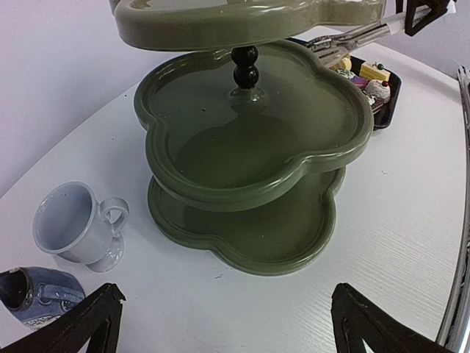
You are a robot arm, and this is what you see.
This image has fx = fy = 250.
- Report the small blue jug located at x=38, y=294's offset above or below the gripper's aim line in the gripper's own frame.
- down: 10.5 centimetres
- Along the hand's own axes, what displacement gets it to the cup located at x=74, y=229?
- left: 19.2 centimetres, down: 9.1 centimetres, forward: 14.8 centimetres
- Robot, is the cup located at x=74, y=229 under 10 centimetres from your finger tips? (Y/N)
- N
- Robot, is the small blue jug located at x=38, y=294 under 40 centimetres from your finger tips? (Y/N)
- Y
